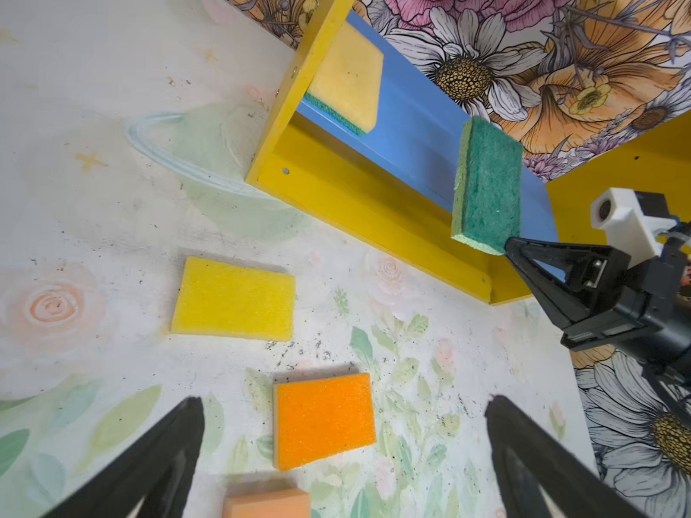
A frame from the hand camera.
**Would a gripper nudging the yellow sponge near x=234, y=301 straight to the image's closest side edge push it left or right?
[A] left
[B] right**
A

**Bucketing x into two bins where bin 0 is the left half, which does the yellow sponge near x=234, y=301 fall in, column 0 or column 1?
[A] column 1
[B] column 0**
B

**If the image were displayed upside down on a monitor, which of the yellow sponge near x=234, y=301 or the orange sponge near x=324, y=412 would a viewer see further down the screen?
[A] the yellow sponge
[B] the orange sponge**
A

